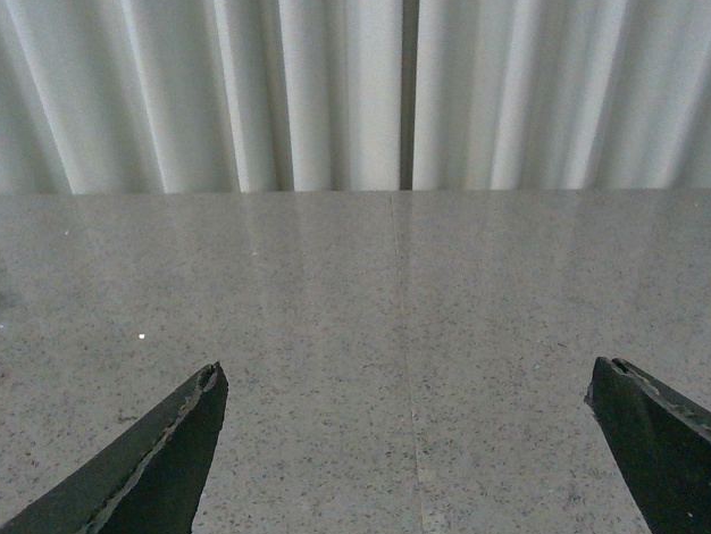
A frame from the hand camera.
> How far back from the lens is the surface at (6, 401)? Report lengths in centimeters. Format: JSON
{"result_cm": 31.4}
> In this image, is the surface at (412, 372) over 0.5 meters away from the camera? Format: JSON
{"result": false}
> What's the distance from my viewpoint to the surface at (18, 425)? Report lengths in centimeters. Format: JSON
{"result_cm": 29.5}
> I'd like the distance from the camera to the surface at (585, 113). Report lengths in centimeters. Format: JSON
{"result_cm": 62.4}
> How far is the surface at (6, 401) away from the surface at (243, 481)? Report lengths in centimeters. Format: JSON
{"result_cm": 19.1}
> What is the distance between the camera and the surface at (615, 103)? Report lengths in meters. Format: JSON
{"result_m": 0.629}
